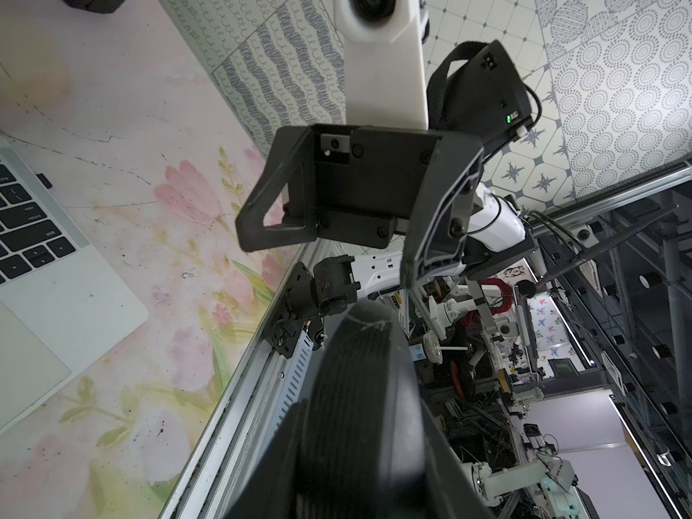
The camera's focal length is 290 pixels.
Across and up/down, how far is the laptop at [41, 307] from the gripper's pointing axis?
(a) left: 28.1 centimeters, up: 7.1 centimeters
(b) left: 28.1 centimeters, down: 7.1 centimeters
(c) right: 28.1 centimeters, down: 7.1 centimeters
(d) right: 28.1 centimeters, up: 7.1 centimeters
b
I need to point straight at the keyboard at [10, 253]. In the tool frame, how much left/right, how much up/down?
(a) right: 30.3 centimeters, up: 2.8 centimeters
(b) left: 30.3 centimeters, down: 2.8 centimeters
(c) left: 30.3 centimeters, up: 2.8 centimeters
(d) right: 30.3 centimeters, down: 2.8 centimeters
b
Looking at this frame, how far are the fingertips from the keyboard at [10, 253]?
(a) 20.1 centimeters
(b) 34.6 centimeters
b
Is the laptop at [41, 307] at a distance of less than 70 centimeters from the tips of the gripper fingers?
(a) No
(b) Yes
b
